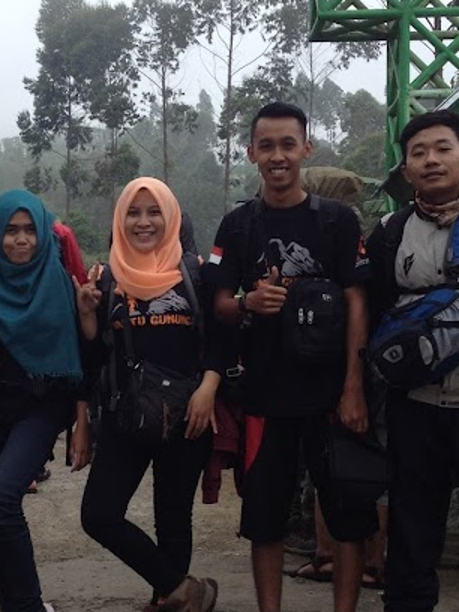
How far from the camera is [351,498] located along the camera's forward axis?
3623 mm

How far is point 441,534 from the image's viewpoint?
3.73 metres

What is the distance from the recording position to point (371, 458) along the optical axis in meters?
3.63

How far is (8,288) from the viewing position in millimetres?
3797

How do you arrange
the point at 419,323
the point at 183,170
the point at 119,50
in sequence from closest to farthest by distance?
1. the point at 419,323
2. the point at 119,50
3. the point at 183,170

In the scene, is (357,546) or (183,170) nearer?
(357,546)

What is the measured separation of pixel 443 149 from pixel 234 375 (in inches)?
41.3

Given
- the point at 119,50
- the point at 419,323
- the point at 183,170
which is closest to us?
the point at 419,323

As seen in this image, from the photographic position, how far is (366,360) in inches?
145

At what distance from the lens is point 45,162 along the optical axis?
78846 millimetres

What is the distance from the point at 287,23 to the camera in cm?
3549

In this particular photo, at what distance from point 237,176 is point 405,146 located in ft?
151

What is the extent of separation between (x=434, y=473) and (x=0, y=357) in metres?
1.57

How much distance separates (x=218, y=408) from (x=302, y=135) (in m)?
1.02

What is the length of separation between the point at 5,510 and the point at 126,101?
1266 inches

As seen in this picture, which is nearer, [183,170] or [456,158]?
[456,158]

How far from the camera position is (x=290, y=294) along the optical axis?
12.0 ft

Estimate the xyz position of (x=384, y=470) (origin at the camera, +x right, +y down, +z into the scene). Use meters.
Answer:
(0.52, 0.55, 3.61)

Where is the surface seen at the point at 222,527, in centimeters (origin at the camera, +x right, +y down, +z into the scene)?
(-4, 139, 670)

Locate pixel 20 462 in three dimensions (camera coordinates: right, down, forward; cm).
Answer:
(-74, 55, 372)

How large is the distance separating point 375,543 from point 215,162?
142ft

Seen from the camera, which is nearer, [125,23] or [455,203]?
[455,203]

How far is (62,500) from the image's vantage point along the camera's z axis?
7.57m
